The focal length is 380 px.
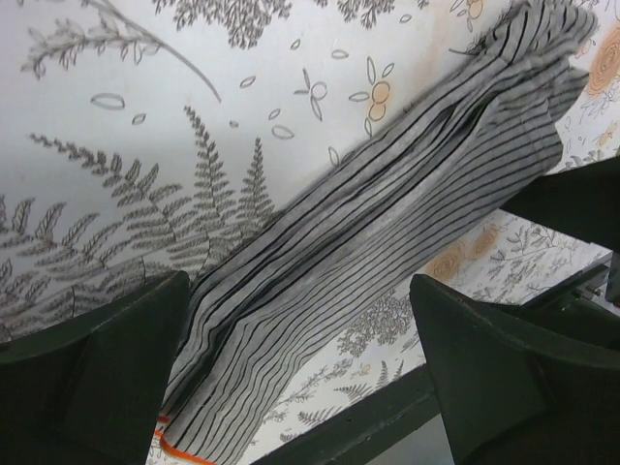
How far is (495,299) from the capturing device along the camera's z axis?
1.127ft

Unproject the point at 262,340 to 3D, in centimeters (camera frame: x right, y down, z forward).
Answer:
(-2.0, 5.1, 18.5)

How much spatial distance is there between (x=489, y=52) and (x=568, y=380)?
16.8 cm

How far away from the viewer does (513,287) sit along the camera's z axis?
352 mm

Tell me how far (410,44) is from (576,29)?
11.1 centimetres

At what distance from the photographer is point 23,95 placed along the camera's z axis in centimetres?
9.7

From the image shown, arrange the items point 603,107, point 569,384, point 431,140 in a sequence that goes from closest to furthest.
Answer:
1. point 569,384
2. point 431,140
3. point 603,107

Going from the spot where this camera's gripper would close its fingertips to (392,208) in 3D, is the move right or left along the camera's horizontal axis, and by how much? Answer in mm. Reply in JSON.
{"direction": "right", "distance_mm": 44}

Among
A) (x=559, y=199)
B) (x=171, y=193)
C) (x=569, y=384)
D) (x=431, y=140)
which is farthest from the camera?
(x=559, y=199)

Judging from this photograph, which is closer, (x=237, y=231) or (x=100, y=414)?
(x=100, y=414)

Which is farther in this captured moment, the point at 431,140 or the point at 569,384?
the point at 431,140

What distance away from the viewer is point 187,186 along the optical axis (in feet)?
0.438

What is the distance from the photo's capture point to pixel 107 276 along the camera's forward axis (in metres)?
0.134

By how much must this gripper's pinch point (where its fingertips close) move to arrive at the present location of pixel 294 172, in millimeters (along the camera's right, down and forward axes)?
(-2, -44, 6)

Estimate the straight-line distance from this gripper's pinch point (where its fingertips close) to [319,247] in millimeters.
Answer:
29

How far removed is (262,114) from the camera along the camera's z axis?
13.5 cm

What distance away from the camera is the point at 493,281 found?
1.050 ft

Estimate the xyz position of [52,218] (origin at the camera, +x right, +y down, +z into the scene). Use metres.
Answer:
(-0.077, -0.005, 0.115)

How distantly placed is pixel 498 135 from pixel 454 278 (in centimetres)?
12.2

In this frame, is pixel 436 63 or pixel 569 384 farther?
pixel 436 63

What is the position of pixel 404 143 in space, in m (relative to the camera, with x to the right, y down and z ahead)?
(0.046, -0.042, 0.172)

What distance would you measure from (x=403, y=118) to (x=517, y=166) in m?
0.079

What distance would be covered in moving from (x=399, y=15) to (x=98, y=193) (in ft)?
0.418

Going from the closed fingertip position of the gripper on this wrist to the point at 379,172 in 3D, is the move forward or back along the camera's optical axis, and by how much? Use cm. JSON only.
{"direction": "forward", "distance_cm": 2.2}

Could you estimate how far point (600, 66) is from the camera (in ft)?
0.799

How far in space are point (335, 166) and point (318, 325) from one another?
8.6 centimetres

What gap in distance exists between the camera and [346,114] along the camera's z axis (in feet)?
0.509
